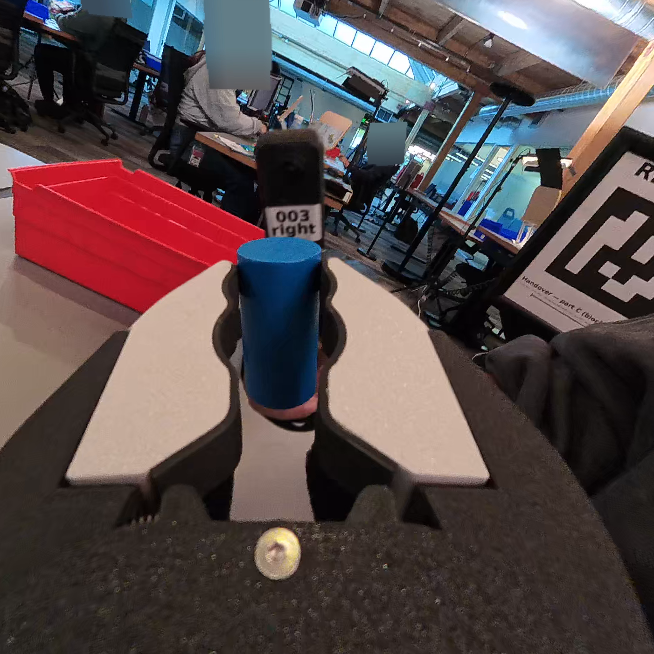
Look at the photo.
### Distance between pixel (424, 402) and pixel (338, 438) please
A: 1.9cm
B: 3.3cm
A: 1.9cm

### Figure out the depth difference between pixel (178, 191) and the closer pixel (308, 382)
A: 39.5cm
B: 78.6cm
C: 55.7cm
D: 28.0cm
A: 39.5cm

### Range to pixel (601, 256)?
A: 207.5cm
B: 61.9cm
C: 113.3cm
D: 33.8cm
B: 61.9cm

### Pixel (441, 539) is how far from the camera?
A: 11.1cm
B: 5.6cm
B: 5.6cm

